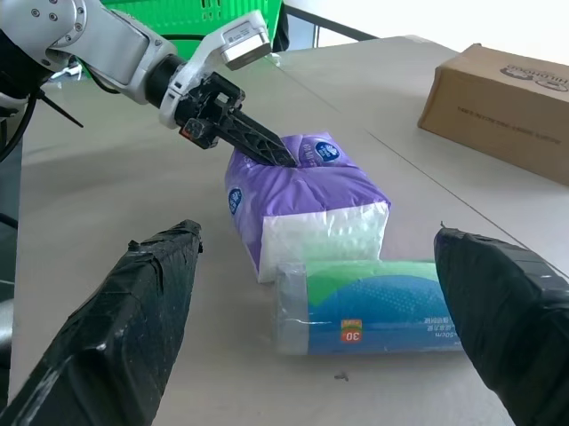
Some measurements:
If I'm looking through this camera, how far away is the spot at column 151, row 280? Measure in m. 0.069 m, roughly.
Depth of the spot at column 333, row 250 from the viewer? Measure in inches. 9.7 in, roughly.
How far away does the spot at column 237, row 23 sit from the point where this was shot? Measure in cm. I'd estimate 25.9 cm.
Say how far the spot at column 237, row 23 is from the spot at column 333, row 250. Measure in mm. Around 182 mm.
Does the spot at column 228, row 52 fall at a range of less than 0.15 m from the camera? no
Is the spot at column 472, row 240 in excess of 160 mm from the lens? no
